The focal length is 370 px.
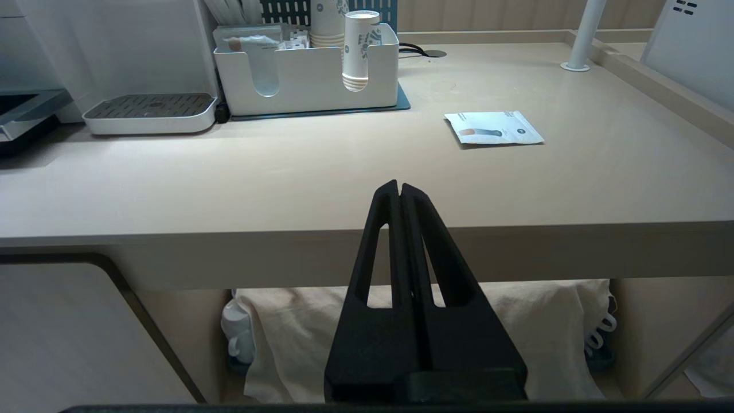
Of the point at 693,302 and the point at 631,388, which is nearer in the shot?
the point at 693,302

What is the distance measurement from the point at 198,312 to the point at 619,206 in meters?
0.64

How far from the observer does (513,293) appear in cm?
69.4

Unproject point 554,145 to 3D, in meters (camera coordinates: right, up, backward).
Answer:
(0.266, 0.094, -0.526)

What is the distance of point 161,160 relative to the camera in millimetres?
513

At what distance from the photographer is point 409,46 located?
2.815ft

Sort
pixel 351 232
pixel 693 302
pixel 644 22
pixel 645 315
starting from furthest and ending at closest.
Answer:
pixel 644 22 → pixel 645 315 → pixel 693 302 → pixel 351 232

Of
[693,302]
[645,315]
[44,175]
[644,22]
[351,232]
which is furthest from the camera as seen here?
[644,22]

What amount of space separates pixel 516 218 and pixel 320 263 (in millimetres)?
222

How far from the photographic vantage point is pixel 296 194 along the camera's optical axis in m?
0.45

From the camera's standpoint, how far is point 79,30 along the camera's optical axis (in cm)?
54.8

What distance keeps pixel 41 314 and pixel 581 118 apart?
0.82 m

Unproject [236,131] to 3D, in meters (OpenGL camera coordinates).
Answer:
(-0.200, 0.125, -0.575)

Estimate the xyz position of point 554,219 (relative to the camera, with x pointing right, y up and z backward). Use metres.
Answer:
(0.204, -0.008, -0.402)

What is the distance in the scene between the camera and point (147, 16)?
1.781 ft

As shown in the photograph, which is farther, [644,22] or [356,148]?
[644,22]

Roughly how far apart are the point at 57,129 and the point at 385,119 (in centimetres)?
51.9

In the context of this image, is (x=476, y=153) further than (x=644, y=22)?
No

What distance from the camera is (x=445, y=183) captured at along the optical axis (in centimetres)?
45.8

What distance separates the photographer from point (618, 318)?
0.74 m

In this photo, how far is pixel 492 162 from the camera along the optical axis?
0.49m

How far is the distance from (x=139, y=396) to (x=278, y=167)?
18.37 inches

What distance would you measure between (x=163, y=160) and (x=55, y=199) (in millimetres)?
129
